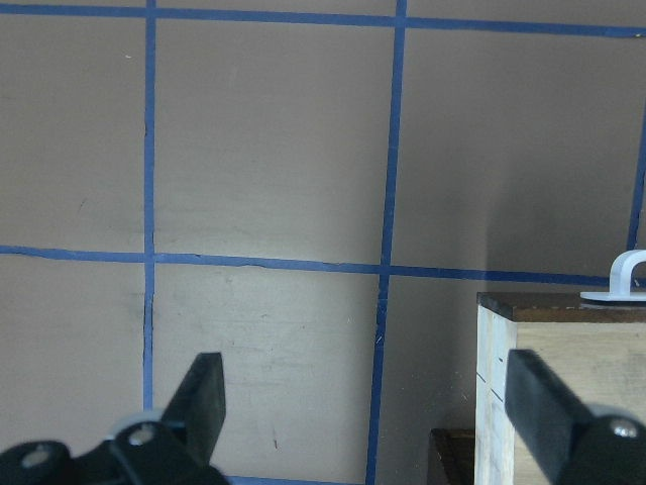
[request] What is the Euclidean distance between the surface at (619,344) and the surface at (113,267)?
(A) 24.6 centimetres (B) 45.8 centimetres
[reply] (B)
[request] what depth is the surface at (619,344) at
(A) 35.5 centimetres (B) 105.1 centimetres (C) 61.1 centimetres
[reply] (A)
[request] What is the distance between the camera and the surface at (339,159)?
(A) 22.7 centimetres (B) 187.8 centimetres (C) 92.9 centimetres (D) 45.9 centimetres
[reply] (D)
[request] Between the surface at (242,64) and the surface at (314,244), what's the distance?
(A) 18.6 centimetres (B) 9.1 centimetres
[reply] (A)
[request] How far off is the surface at (314,244) from whoever took this picture?
(A) 74.3 centimetres (B) 46.9 centimetres
[reply] (B)
